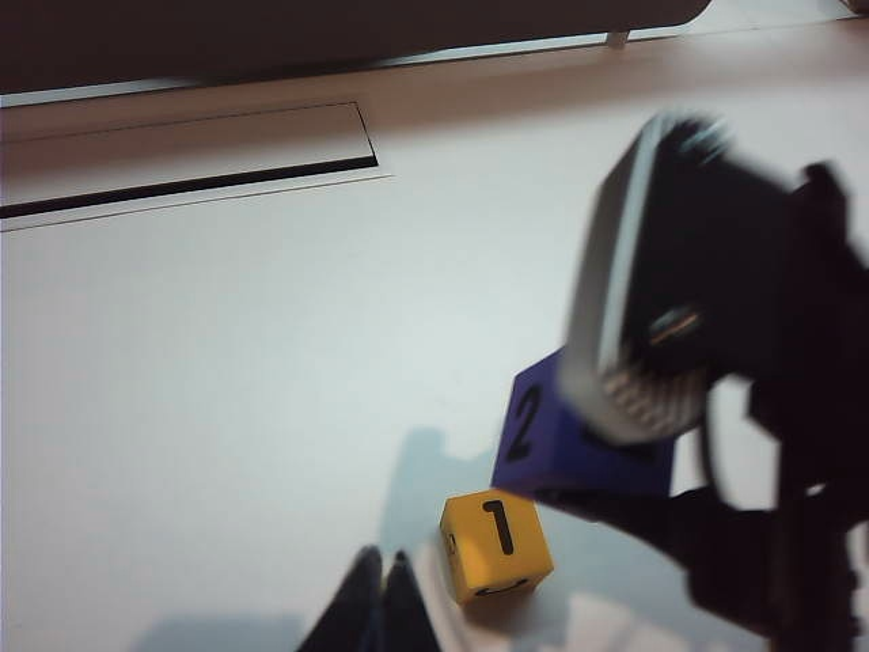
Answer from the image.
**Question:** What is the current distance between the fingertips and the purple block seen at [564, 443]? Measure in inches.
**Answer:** 5.9 inches

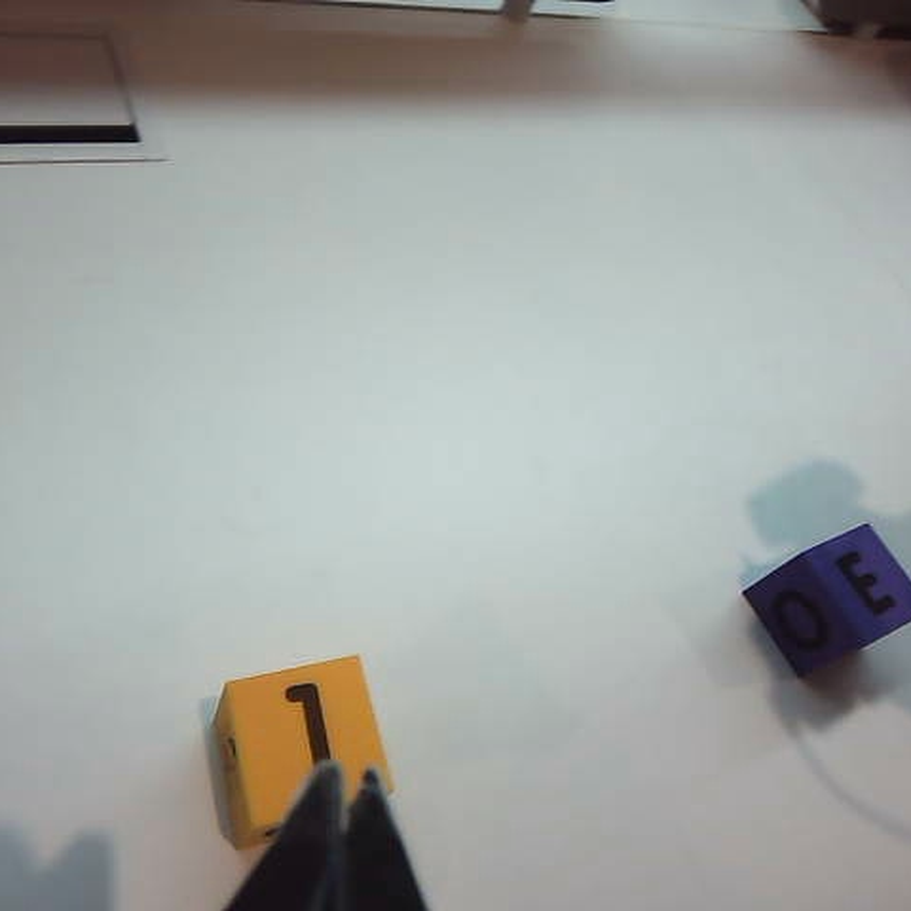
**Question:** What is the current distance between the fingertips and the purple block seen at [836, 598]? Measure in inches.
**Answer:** 14.9 inches

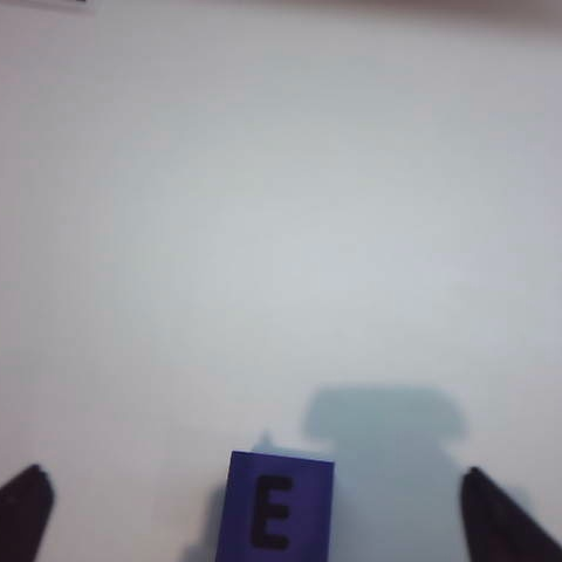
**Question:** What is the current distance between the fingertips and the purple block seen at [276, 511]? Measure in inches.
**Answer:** 6.8 inches

